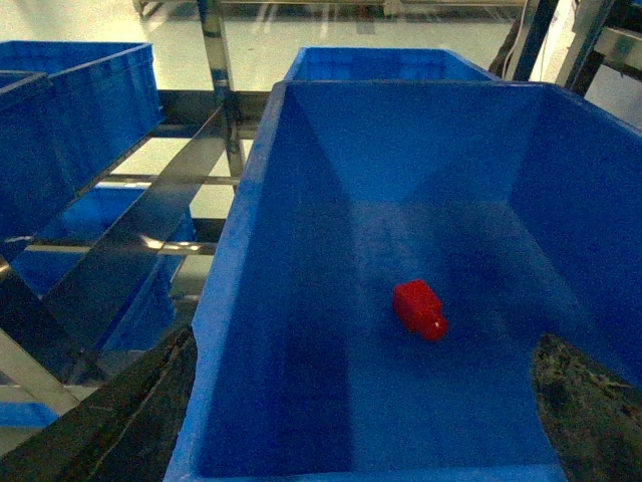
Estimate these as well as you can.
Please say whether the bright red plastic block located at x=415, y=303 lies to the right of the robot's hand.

yes

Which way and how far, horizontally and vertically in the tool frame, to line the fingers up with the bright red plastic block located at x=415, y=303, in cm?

right: 7.0 cm, down: 16.2 cm

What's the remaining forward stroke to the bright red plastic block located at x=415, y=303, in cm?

about 22.7 cm

